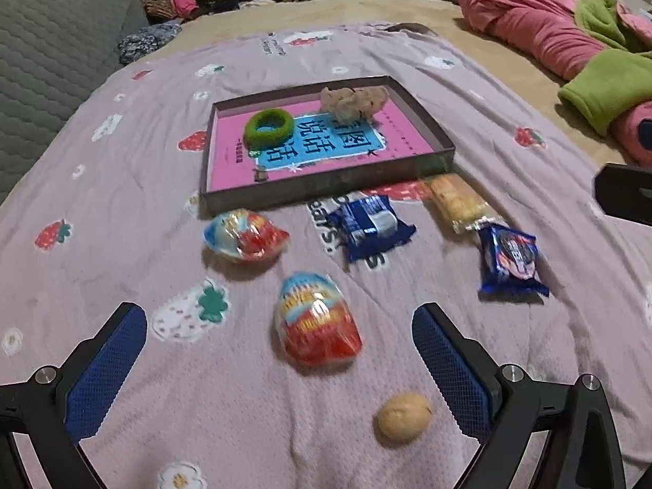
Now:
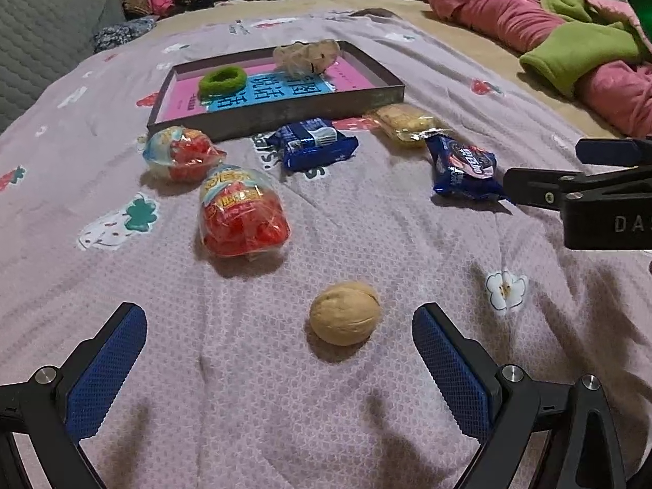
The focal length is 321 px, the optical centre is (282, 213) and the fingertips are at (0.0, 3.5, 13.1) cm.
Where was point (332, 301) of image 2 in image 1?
[398, 415]
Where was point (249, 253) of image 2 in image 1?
[327, 362]
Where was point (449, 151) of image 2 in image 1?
[498, 247]
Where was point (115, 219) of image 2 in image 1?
[187, 309]
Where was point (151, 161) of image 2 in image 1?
[218, 248]
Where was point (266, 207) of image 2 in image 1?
[342, 327]
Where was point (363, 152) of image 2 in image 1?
[419, 236]
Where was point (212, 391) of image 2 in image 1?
[304, 478]
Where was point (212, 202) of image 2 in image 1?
[295, 323]
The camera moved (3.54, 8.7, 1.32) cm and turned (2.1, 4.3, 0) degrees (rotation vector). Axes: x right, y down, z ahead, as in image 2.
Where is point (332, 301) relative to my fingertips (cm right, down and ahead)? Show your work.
In image 1: (398, 415)
Lens distortion: too large to triangulate
Depth ≈ 14.3 cm
Right of the camera ≈ 2.3 cm
Down from the camera ≈ 4.1 cm
Offset = (right, down, depth) - fingertips = (2.3, 4.1, 14.3) - (0.0, 3.5, 13.1) = (2.3, 0.6, 1.2) cm
Would closing now pinch that exact spot? maybe
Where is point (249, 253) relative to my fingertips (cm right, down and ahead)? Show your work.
In image 1: (327, 362)
Lens distortion: too large to triangulate
Depth ≈ 18.8 cm
Right of the camera = (x - centre x) · depth / focal length = (249 - 282) · 18.8 / 321 = -1.9 cm
Down from the camera = (y - centre y) · depth / focal length = (253 - 213) · 18.8 / 321 = 2.3 cm
Offset = (right, down, depth) - fingertips = (-1.9, 2.3, 18.8) - (0.0, 3.5, 13.1) = (-1.9, -1.2, 5.7) cm
Would closing now pinch that exact spot? no
